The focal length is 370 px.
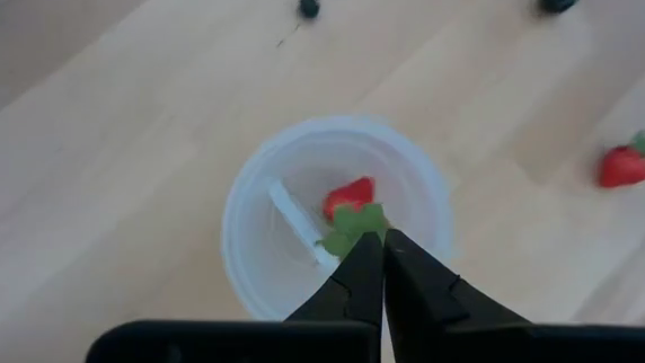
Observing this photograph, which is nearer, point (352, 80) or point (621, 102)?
point (352, 80)

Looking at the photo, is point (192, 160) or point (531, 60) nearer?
point (192, 160)

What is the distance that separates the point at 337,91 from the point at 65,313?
22.4 cm

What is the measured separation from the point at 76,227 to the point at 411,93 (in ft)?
0.791

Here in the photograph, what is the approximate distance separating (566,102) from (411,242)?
0.278 m

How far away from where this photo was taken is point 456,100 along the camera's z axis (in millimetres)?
274

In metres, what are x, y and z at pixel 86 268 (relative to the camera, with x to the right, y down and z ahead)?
(-0.146, 0.054, 0.230)

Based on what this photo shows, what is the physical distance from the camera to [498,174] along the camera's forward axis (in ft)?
0.908

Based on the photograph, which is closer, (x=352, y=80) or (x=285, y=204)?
(x=285, y=204)

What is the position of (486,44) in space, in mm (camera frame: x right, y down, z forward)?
(129, -108, 281)

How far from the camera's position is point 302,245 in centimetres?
24.8

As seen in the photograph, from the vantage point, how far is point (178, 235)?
23.9 cm

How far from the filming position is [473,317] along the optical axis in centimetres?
5.8

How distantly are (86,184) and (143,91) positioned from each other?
0.068 meters

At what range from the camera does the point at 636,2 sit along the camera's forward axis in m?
0.306

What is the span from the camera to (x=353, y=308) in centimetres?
6.2

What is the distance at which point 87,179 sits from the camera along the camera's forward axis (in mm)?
233
